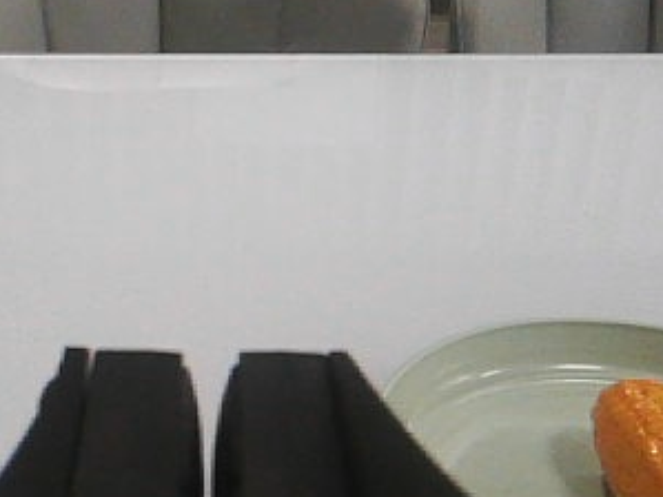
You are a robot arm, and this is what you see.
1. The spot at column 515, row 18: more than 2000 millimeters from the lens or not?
no
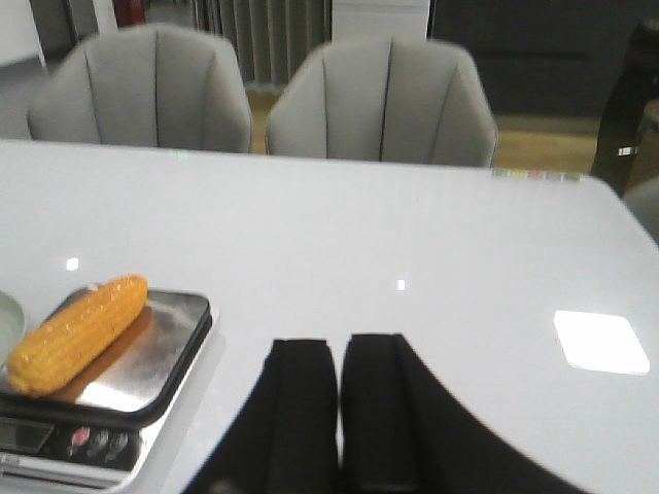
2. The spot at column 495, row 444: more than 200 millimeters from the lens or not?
no
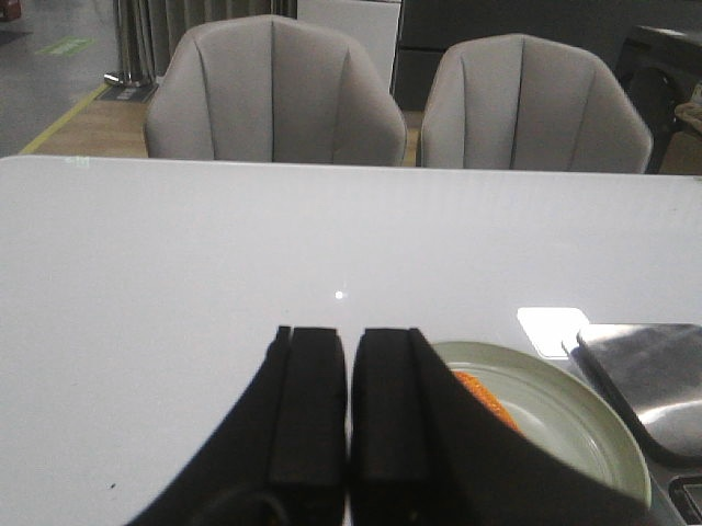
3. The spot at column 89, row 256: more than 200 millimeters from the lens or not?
yes
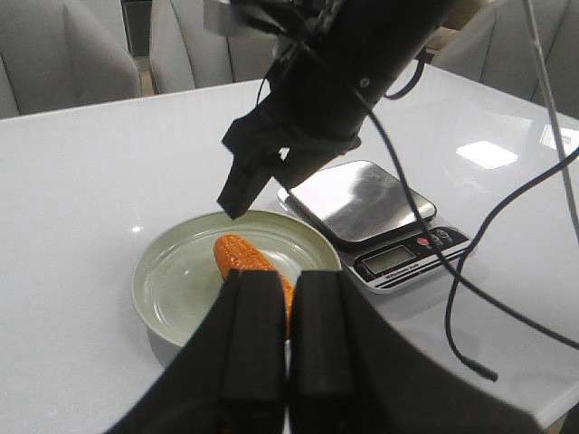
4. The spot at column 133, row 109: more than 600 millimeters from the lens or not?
yes
